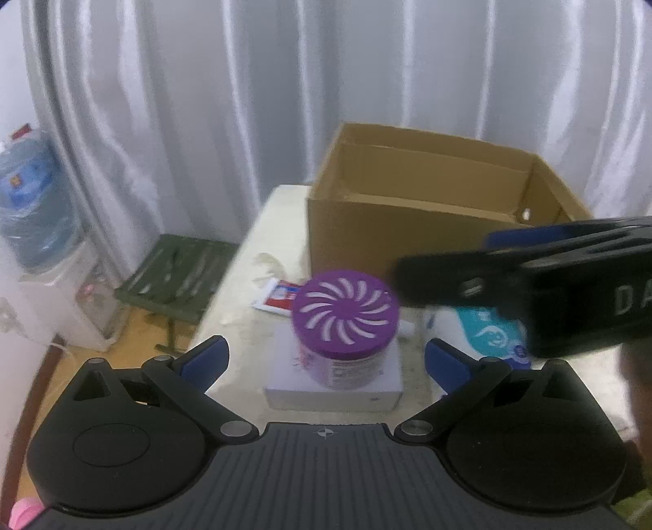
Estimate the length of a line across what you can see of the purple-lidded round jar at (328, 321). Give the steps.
Physical span ~ 6.5 cm
Edges: (292, 306), (386, 347)
Span in pixels = sqrt((386 - 292)**2 + (347 - 306)**2) = 103 px
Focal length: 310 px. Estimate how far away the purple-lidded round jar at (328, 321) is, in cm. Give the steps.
Depth = focal length * physical span / span in pixels = 310 * 6.5 / 103 = 19.6 cm
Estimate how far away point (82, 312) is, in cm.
69.1
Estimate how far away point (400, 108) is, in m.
0.500
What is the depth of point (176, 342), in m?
0.841
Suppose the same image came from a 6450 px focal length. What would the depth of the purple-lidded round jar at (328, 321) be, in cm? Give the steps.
Depth = focal length * physical span / span in pixels = 6450 * 6.5 / 103 = 407.0 cm
